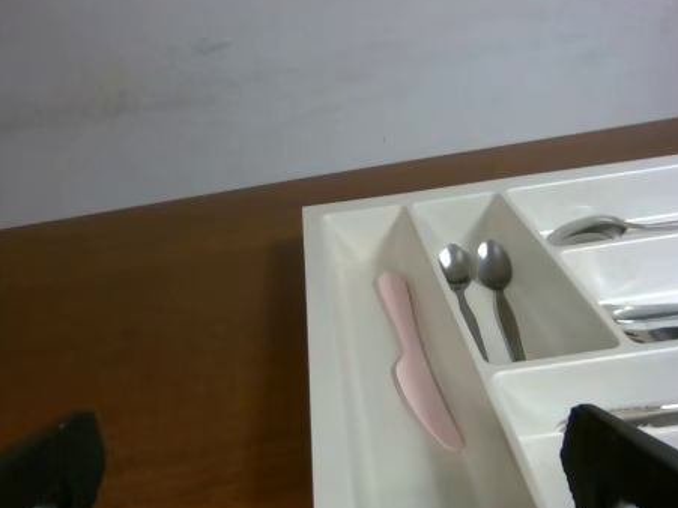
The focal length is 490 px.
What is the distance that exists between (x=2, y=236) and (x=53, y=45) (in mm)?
236

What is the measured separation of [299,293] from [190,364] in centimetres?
10.8

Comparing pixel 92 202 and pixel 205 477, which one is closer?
pixel 205 477

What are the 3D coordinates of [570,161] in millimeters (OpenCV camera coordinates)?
(271, -108, 572)

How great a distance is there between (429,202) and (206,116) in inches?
11.69

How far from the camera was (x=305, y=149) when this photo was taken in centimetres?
60.6

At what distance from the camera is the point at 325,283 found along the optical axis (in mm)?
351

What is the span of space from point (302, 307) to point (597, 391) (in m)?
0.220

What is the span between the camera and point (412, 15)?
1.796 ft

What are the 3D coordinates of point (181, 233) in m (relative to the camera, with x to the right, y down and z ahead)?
(-0.173, -0.022, 0.534)

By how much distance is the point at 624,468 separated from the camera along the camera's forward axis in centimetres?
7.6

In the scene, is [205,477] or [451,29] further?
[451,29]

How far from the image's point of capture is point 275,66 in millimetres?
555

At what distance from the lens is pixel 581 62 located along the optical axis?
1.955 feet

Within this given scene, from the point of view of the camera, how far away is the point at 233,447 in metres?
0.295

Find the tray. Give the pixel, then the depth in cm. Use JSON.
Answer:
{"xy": [343, 365], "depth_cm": 29.6}

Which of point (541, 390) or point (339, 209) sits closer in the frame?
point (541, 390)

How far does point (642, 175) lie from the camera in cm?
42.7
